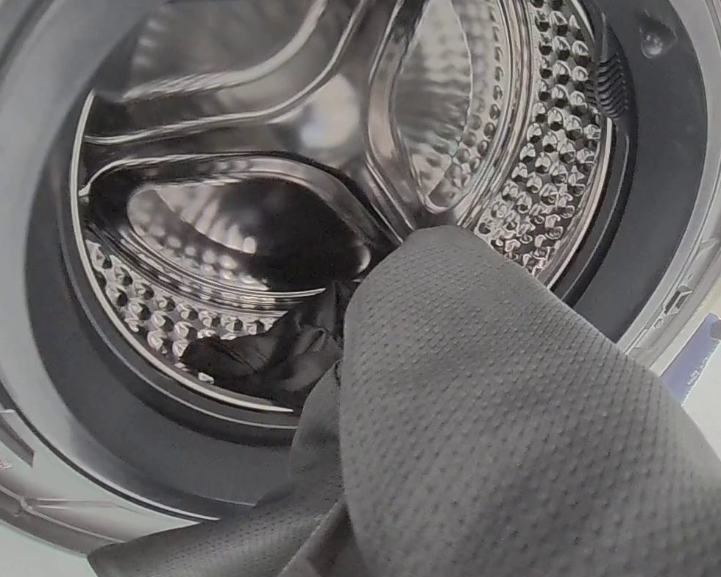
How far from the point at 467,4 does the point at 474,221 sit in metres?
0.268

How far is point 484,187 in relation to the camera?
458 millimetres

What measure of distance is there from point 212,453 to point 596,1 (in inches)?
11.27

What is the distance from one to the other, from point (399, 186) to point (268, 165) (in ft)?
0.488

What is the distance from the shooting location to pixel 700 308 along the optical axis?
0.759 ft

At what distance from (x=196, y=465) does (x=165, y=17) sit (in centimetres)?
33.4

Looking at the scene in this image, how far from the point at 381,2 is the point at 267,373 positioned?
0.337m

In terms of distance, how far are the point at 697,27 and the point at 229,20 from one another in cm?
33.6

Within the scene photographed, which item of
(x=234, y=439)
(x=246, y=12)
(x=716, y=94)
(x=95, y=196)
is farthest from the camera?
(x=95, y=196)

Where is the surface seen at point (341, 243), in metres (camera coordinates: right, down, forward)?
(-0.024, -0.053, 0.453)

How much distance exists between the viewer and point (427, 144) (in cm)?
41.1

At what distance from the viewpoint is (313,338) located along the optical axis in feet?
1.069

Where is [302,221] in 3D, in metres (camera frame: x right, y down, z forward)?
(-0.066, -0.073, 0.422)

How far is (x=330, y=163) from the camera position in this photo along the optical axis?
38.1 centimetres

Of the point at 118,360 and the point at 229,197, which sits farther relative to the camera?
the point at 229,197

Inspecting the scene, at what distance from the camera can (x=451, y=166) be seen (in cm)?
44.7

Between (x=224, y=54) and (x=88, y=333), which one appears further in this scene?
(x=224, y=54)

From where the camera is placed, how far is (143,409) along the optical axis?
0.180 metres

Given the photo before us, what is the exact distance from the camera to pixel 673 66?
10.2cm

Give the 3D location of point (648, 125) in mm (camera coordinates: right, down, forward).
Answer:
(145, -81, 147)

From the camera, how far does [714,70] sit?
0.293ft

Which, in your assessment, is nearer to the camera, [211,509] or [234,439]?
[211,509]

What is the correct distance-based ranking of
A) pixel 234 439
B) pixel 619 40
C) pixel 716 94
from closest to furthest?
pixel 716 94, pixel 619 40, pixel 234 439
